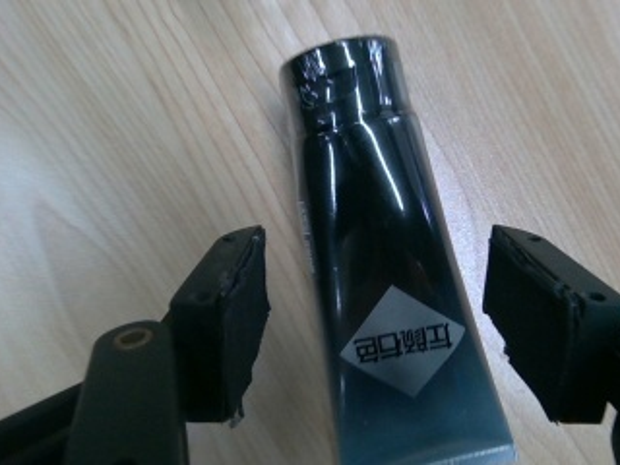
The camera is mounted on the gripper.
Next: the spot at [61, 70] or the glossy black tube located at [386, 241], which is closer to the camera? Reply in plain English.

Pretty sure it's the glossy black tube located at [386, 241].

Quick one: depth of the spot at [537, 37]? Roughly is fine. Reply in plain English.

I'd estimate 6 inches.

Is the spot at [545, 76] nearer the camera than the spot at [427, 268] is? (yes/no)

No.

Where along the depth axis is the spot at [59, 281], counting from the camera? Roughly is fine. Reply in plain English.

Roughly 6 inches.

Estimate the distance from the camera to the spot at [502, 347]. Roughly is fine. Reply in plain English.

Around 6 inches.

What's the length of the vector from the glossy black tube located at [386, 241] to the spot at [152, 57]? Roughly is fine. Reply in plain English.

It's about 4 inches.

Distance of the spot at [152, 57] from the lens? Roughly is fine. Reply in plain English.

About 6 inches from the camera.

